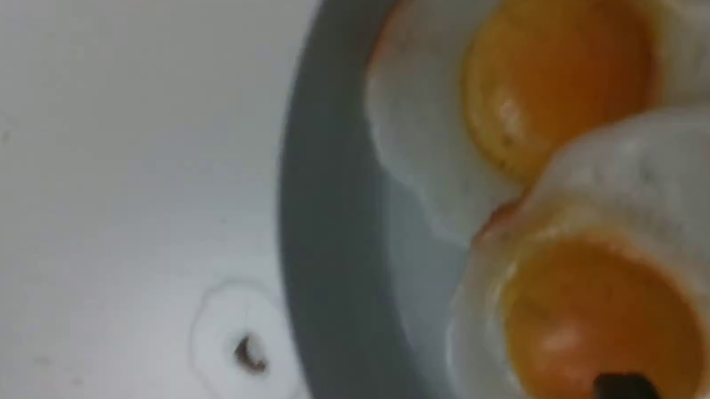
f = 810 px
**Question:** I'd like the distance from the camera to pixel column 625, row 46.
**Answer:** I'd say 15.8 cm.

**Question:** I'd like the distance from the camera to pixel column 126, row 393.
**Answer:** I'd say 24.0 cm.

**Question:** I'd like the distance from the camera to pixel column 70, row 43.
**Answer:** I'd say 23.8 cm.

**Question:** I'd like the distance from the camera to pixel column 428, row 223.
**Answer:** I'd say 18.7 cm.

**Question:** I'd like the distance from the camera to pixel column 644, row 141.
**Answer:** I'd say 15.0 cm.

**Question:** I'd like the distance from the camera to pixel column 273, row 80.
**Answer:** I'd say 21.0 cm.

